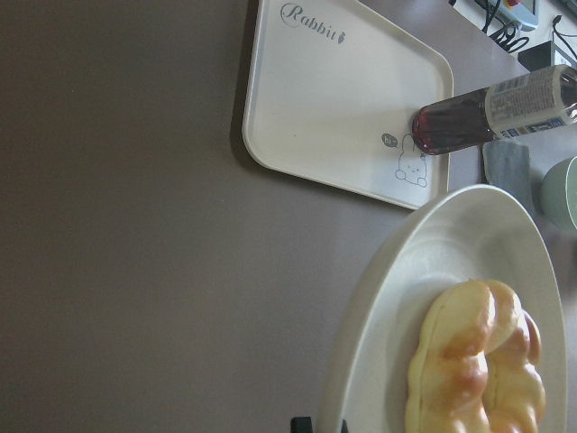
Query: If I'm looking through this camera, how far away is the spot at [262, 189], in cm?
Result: 40.7 cm.
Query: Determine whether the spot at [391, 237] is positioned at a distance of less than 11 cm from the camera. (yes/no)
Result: No.
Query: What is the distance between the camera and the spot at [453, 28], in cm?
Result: 60.3 cm.
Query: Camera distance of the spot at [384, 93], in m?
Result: 0.512 m.
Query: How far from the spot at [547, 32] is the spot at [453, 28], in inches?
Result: 22.7 in.
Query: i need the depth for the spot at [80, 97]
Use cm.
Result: 32.0 cm.
